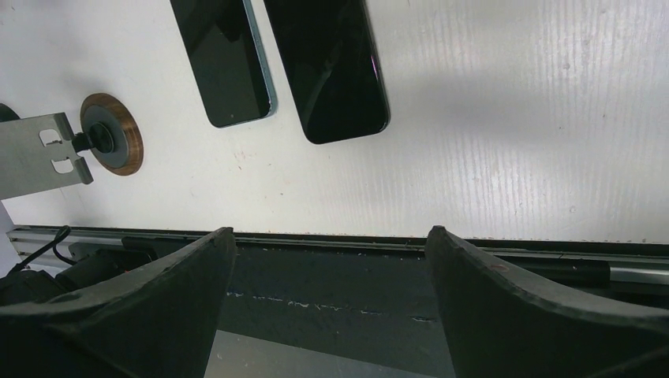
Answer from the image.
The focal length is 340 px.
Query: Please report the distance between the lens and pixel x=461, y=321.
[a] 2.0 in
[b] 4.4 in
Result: [b]
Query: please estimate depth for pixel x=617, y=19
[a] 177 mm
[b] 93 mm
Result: [a]
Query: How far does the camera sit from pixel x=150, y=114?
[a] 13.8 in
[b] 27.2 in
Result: [a]
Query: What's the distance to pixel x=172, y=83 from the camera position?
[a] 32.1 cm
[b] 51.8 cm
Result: [a]
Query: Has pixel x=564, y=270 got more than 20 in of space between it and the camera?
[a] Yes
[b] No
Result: [b]
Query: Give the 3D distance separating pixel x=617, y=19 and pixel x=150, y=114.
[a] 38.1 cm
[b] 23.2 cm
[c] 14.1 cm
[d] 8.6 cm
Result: [a]
